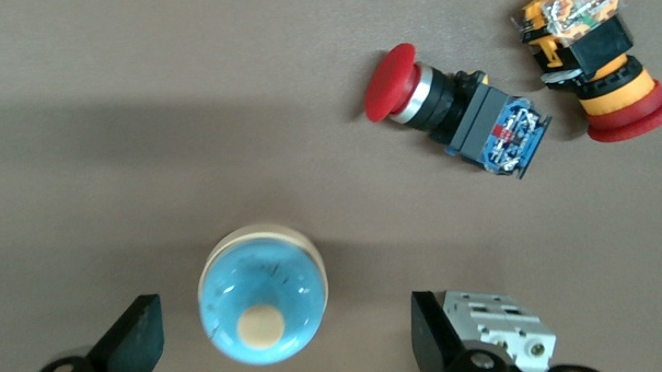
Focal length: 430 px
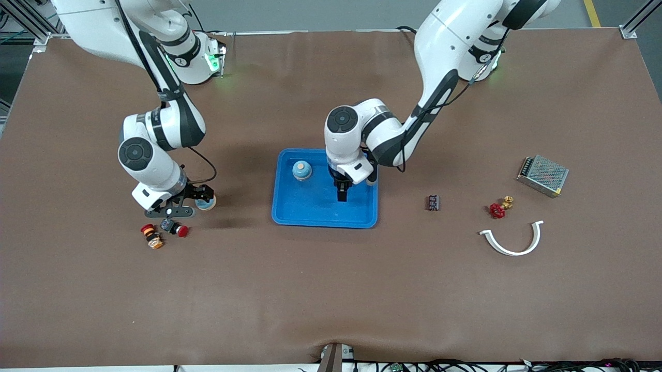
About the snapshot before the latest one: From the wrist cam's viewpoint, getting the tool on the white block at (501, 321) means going down.
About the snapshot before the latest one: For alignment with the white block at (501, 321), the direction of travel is right.
